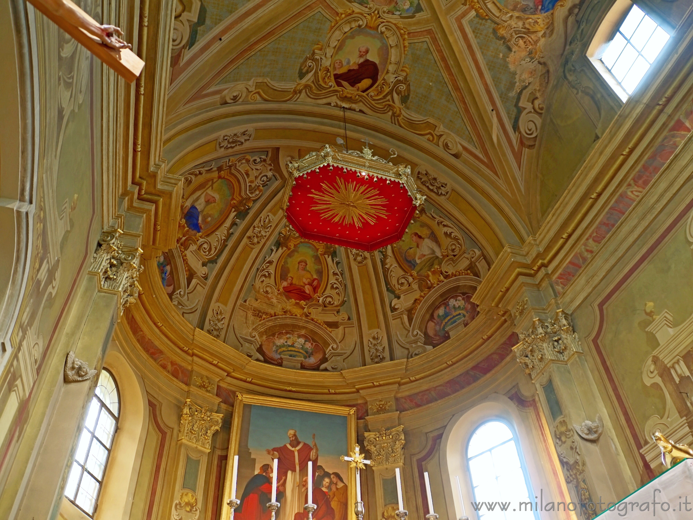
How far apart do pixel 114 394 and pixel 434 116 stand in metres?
6.98

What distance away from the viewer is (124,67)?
280 cm

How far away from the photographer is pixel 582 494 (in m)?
6.65

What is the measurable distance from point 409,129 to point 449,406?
500 cm

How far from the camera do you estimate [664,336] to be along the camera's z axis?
6359mm

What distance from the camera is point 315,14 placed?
948 centimetres

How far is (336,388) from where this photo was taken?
1120cm

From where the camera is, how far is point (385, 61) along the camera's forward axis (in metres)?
10.1

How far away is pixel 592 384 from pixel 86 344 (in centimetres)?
586

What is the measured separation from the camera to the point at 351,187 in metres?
9.12

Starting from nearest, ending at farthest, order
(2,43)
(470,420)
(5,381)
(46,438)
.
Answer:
(2,43) < (5,381) < (46,438) < (470,420)

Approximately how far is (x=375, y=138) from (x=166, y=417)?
6.01 metres

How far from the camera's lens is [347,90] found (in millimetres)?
10484

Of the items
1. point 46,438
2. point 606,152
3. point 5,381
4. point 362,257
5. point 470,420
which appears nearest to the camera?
point 5,381

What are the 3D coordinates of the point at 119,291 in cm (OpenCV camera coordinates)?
(-254, 35, 655)

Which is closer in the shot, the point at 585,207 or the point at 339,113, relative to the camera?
the point at 585,207

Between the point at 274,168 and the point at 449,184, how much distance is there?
3399 millimetres

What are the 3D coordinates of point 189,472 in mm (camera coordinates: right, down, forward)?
(-2306, 3125, 8664)

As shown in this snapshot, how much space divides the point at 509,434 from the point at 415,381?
2.10 m

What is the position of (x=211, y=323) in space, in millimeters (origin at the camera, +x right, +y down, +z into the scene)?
(-2519, 1175, 10945)

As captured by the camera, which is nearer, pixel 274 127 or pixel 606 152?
pixel 606 152

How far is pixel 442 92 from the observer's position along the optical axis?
1019cm

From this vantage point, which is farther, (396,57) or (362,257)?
(362,257)
